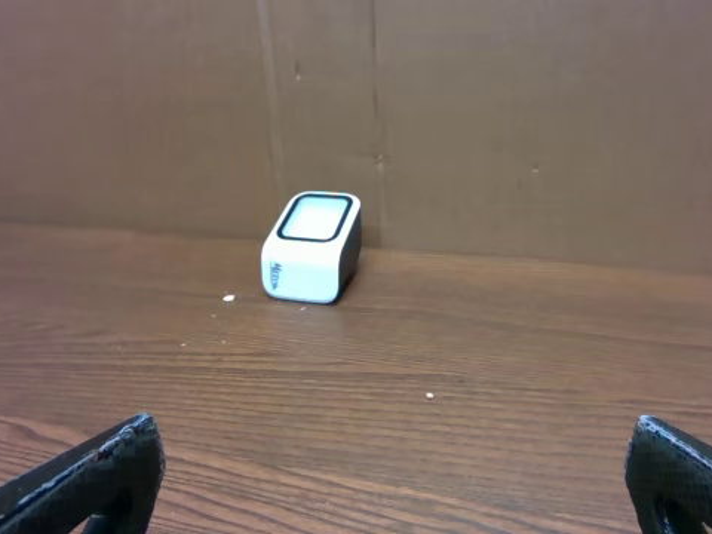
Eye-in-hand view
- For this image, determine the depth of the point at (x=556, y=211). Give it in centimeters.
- 57.3 centimeters
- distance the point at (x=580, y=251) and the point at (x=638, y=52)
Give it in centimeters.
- 23.1 centimeters
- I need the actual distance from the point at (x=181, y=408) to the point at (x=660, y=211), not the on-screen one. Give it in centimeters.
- 54.4 centimeters
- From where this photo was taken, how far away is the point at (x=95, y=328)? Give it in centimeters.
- 51.0 centimeters
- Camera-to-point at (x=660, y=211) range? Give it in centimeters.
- 53.5 centimeters
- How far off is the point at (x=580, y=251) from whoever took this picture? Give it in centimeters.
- 58.4 centimeters
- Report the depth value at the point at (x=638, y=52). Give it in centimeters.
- 48.0 centimeters
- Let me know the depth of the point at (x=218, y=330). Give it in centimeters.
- 49.5 centimeters
